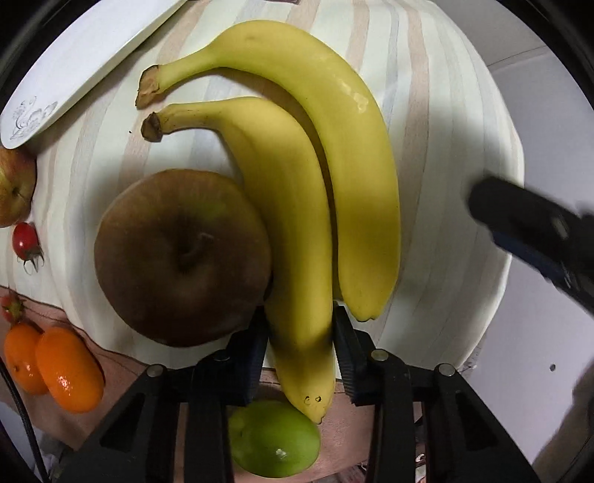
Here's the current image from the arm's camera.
nearer item, the point at [392, 428] vs the point at [387, 345] - The point at [392, 428]
the point at [458, 139] camera distance - 9.7 centimetres
nearer the camera, the point at [241, 394] or the point at [358, 58] - The point at [241, 394]
the point at [197, 87] camera range - 7.6 centimetres
range to the point at [402, 76] - 8.8 centimetres
